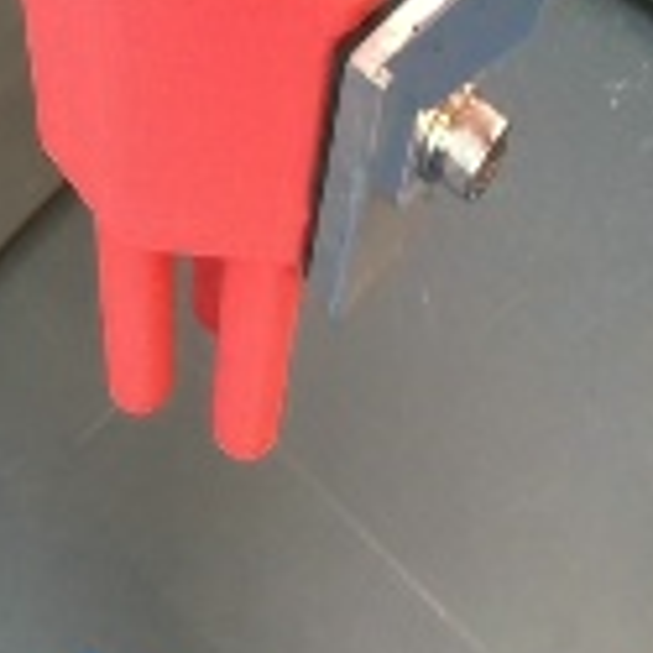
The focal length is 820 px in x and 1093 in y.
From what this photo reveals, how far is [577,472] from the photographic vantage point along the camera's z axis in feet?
1.002

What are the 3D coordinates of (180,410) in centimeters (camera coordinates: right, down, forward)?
(-5.3, 2.3, 29.2)

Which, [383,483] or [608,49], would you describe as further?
[608,49]

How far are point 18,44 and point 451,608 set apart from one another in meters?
0.219

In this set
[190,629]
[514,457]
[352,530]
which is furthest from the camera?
[514,457]

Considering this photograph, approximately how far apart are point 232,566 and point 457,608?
0.073 metres

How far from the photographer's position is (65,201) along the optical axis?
32.3 cm

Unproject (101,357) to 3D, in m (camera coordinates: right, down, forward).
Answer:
(-0.083, 0.009, 0.296)

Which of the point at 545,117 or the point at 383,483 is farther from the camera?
the point at 545,117

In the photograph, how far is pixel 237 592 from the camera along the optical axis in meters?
0.268

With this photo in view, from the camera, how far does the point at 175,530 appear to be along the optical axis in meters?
0.273

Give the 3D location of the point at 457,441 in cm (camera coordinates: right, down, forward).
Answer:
(4.5, 3.0, 30.4)

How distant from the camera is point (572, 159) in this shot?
369 millimetres

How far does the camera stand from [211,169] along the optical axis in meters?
0.139

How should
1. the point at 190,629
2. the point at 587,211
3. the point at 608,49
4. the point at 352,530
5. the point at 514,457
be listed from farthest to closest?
the point at 608,49
the point at 587,211
the point at 514,457
the point at 352,530
the point at 190,629

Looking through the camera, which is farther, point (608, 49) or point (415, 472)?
point (608, 49)

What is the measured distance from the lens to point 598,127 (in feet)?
1.242

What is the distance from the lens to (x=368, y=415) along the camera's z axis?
0.303m

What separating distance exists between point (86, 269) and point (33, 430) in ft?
0.183

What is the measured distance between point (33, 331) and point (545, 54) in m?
0.249

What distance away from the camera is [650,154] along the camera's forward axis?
37.6 centimetres

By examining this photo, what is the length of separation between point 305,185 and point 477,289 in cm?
20.0
